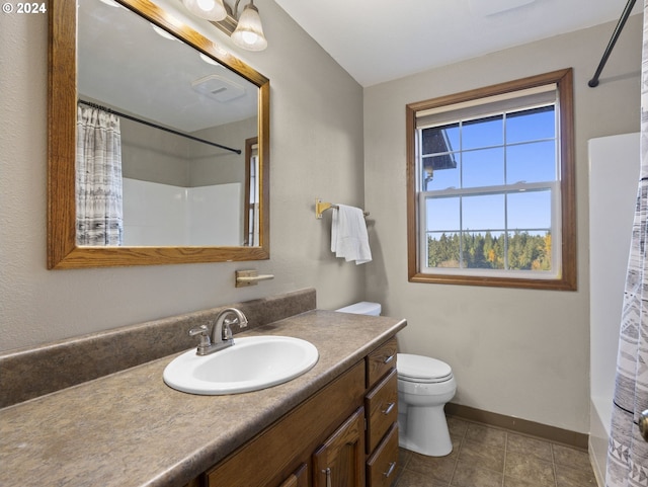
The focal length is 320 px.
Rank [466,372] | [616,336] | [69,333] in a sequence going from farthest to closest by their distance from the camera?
[466,372]
[616,336]
[69,333]

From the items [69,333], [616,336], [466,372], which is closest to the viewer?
[69,333]

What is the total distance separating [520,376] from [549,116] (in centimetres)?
166

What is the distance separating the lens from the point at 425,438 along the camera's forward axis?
1857 mm

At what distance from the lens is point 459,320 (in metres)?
2.21

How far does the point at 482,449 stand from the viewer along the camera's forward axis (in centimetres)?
188

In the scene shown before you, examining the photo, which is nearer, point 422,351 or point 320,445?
point 320,445

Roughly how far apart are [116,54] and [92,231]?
1.86ft

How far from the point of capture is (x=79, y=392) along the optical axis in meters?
0.80

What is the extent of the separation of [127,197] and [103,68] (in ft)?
1.28

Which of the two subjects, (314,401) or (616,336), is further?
(616,336)

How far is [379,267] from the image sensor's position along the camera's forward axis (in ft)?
8.20

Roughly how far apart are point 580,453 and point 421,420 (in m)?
0.91

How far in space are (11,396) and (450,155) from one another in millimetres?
2506

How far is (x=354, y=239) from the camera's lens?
6.85 ft

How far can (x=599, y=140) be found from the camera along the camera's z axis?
1.78 metres

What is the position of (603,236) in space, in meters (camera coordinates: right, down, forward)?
(1.53, -0.04, 1.77)

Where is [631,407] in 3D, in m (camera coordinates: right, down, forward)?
(0.66, 0.35, 0.70)

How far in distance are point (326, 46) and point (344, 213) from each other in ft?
3.50

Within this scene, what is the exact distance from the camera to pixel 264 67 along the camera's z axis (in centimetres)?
158

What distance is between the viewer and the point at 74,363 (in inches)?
33.1

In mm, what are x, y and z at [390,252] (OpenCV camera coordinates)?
(506, 70, 2461)

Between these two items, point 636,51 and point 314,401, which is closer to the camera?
point 314,401
